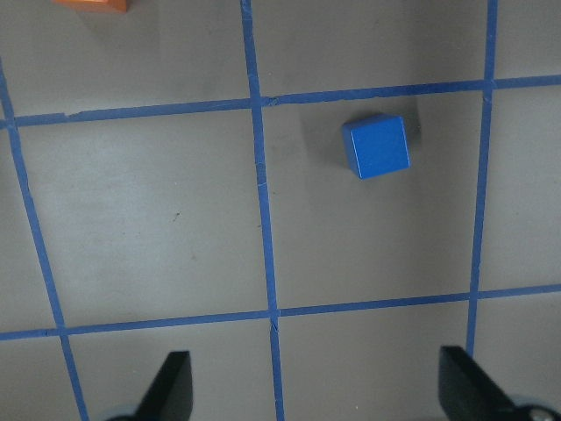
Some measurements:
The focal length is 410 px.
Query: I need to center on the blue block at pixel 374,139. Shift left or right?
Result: Right.
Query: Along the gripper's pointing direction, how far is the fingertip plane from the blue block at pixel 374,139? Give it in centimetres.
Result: 22.8 centimetres.
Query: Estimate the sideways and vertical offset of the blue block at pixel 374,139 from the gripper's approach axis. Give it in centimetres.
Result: Right 7.2 centimetres; up 9.8 centimetres.
